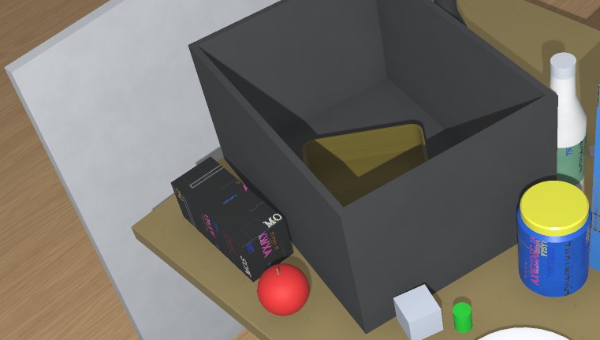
The cube seen at <418, 313> — depth? (in cm) Number only.
Answer: 117
Give me the direct distance from the cube seen at <418, 313> to the cylinder seen at <462, 317>. (in cm) Number only.
Answer: 5
Give an estimate of the distance between the spot at pixel <3, 260> and the bin seen at <364, 159>. (in cm) Number only.
Answer: 118
Say the depth of the box seen at <232, 218>. (in cm) Number only.
Answer: 129
Camera distance of the cylinder seen at <462, 317>? (in cm) Number only.
Answer: 116
how much further back is the spot at pixel <587, 47> compared to the spot at pixel <279, 152>
(in cm) Number only.
Answer: 35
I'd like the distance from the camera to the bin seen at <364, 159>. (in cm) Number only.
Answer: 142
Which one is less deep in the scene, the spot at pixel <579, 150> or the spot at pixel <62, 155>?
Answer: spot at pixel <579, 150>
